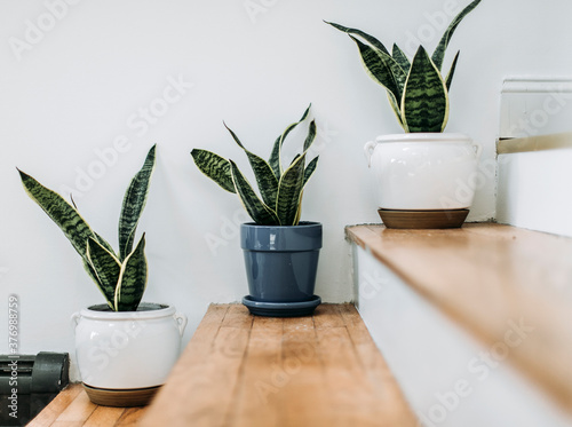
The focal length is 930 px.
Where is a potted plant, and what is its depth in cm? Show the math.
Position in the image: (124, 319)
Opposite edges: (73, 203), (140, 404)
Size in the image = √((140 − 73)² + (404 − 203)²) = 212 px
Physical size ≈ 41.4 cm
Depth = focal length × physical size ÷ size in the image = 930 × 41.4 ÷ 212 = 181.6 cm
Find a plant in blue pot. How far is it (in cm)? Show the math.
Position in the image: (273, 223)
Opposite edges: (225, 125), (290, 315)
Size in the image = √((290 − 225)² + (315 − 125)²) = 201 px
Physical size ≈ 38.6 cm
Depth = focal length × physical size ÷ size in the image = 930 × 38.6 ÷ 201 = 178.6 cm
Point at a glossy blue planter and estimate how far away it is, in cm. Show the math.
Position in the image: (281, 267)
Opposite edges: (280, 226), (283, 314)
Size in the image = √((283 − 280)² + (314 − 226)²) = 88 px
Physical size ≈ 16.9 cm
Depth = focal length × physical size ÷ size in the image = 930 × 16.9 ÷ 88 = 178.6 cm
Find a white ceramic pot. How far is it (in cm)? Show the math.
Position in the image: (127, 346)
Opposite edges: (76, 353), (180, 338)
Size in the image = √((180 − 76)² + (353 − 338)²) = 105 px
Physical size ≈ 20.4 cm
Depth = focal length × physical size ÷ size in the image = 930 × 20.4 ÷ 105 = 180.7 cm
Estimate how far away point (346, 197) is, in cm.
198.9
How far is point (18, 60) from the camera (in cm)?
201.7
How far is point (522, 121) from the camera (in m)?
1.964
